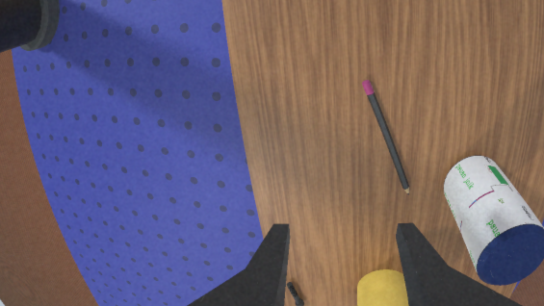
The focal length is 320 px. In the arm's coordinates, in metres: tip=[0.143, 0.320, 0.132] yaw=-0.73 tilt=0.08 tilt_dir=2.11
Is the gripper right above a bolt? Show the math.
Bolt: at (295, 295)
Going straight down, the gripper lands at: (345, 103)
Offset right in the image ≈ -0.056 m
Offset up in the image ≈ -0.262 m
Image right, in the arm's axes = (cos(yaw), sin(yaw)) = (cos(-0.73), sin(-0.73)) = (0.745, -0.667)
Image up, in the arm's axes = (-sin(yaw), cos(yaw)) = (0.667, 0.745)
Move = offset right × image right + offset up × image up = -0.056 × (0.745, -0.667) + (-0.262) × (0.667, 0.745) = (-0.216, -0.158) m
New position = tip + move = (0.143, 0.320) + (-0.216, -0.158) = (-0.073, 0.162) m
Length of the move = √((-0.216)² + (-0.158)²) = 0.268 m
Lined up (within 0.02 m)? 0.268 ≥ 0.02, so no
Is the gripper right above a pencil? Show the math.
Pencil: at (386, 134)
Going straight down, the gripper lands at: (345, 103)
Offset right in the image ≈ 0.039 m
Offset up in the image ≈ -0.026 m
Image right, in the arm's axes = (cos(yaw), sin(yaw)) = (cos(-0.73), sin(-0.73)) = (0.745, -0.667)
Image up, in the arm's axes = (-sin(yaw), cos(yaw)) = (0.667, 0.745)
Move = offset right × image right + offset up × image up = 0.039 × (0.745, -0.667) + (-0.026) × (0.667, 0.745) = (0.012, -0.045) m
New position = tip + move = (0.143, 0.320) + (0.012, -0.045) = (0.155, 0.275) m
Length of the move = √(0.012² + (-0.045)²) = 0.047 m
Lined up (within 0.02 m)? 0.047 ≥ 0.02, so no
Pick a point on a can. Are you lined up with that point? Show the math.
Can: at (494, 221)
Going straight down, the gripper lands at: (345, 103)
Offset right in the image ≈ 0.117 m
Offset up in the image ≈ -0.053 m
Image right, in the arm's axes = (cos(yaw), sin(yaw)) = (cos(-0.73), sin(-0.73)) = (0.745, -0.667)
Image up, in the arm's axes = (-sin(yaw), cos(yaw)) = (0.667, 0.745)
Move = offset right × image right + offset up × image up = 0.117 × (0.745, -0.667) + (-0.053) × (0.667, 0.745) = (0.052, -0.118) m
New position = tip + move = (0.143, 0.320) + (0.052, -0.118) = (0.195, 0.202) m
Length of the move = √(0.052² + (-0.118)²) = 0.129 m
Lined up (within 0.02 m)? 0.129 ≥ 0.02, so no
